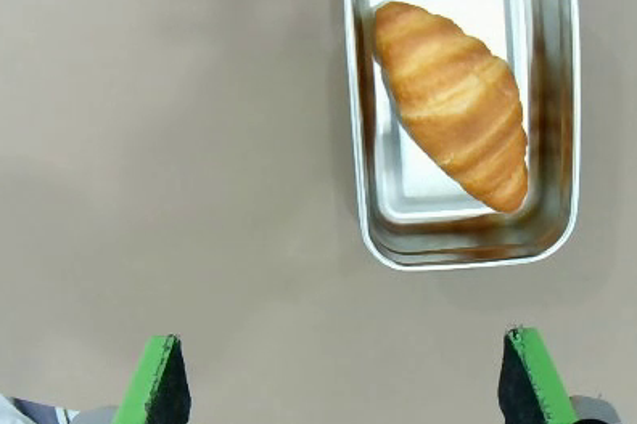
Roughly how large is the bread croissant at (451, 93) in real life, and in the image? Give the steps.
Physical size ~ 12.7 cm
Edges: (375, 17), (527, 169)
Size in pixels = sqrt((527 - 375)**2 + (169 - 17)**2) = 215 px
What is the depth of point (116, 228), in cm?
39.3
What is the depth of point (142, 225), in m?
0.391
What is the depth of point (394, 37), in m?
0.318
